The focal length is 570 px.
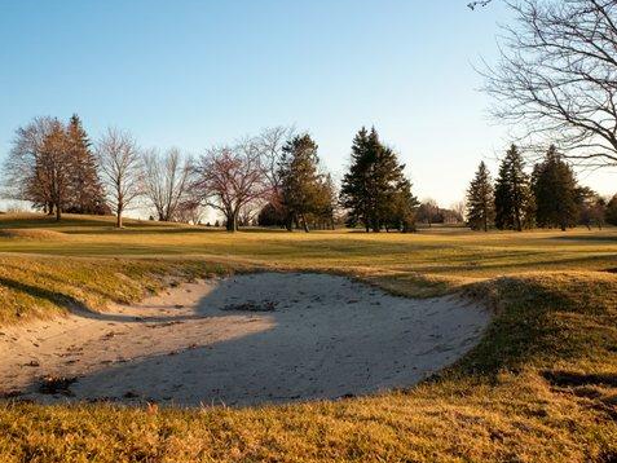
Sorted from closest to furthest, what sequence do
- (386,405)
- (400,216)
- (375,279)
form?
(386,405) < (375,279) < (400,216)

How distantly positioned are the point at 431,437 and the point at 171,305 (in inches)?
559

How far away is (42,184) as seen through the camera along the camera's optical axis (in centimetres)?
5709

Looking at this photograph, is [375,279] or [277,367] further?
[375,279]

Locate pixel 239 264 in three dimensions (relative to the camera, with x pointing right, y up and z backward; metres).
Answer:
(-3.08, -1.48, -25.20)

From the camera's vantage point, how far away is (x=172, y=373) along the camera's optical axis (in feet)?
36.2

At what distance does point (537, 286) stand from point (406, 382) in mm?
6147

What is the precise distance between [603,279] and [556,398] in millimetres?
8260

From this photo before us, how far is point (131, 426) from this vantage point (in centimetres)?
528

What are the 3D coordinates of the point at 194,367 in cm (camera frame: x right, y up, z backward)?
(-232, -278, -1143)

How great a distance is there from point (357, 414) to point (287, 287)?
1527 cm

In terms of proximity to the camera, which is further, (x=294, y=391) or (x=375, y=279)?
(x=375, y=279)

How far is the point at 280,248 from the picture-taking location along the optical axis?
37.9 metres

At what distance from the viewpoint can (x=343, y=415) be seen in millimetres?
6455

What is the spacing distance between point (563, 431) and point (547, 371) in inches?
103

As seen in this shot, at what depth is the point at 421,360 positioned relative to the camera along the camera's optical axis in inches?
448

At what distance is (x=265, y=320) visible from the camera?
650 inches

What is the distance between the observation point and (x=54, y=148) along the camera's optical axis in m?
55.6

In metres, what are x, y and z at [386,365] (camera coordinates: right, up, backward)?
(1.55, -2.69, -11.44)

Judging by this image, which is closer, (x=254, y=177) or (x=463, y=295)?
(x=463, y=295)

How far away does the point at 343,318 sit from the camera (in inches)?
655

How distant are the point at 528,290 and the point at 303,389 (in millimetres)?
6783

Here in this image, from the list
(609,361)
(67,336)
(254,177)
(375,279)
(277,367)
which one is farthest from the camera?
(254,177)
